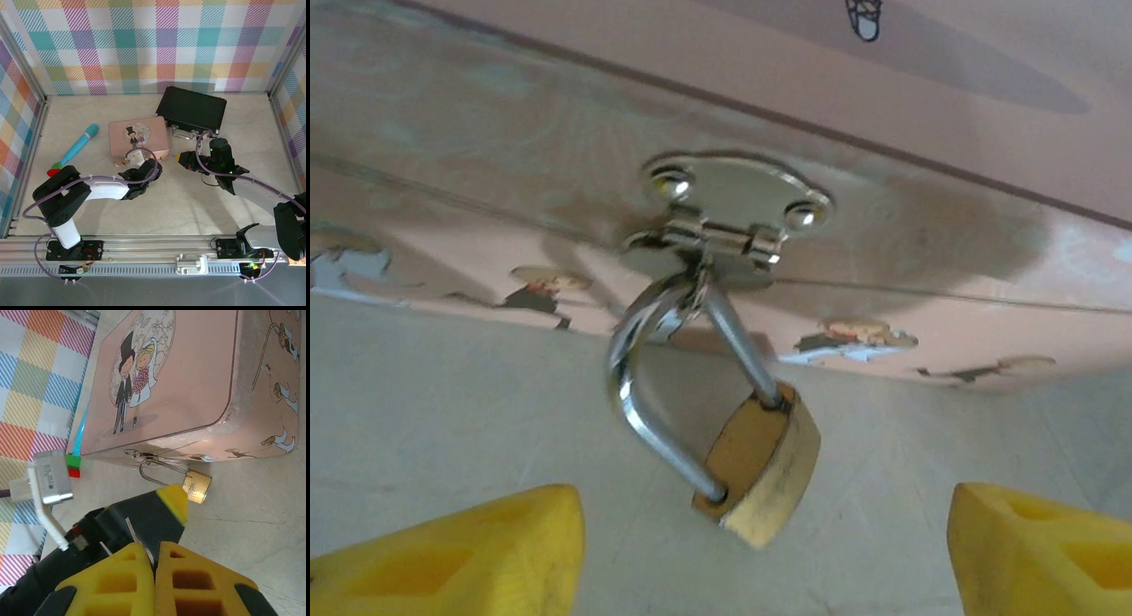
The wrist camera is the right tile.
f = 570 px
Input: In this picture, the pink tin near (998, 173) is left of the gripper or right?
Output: Right
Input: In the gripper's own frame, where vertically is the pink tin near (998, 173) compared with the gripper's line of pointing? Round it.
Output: 6 cm up
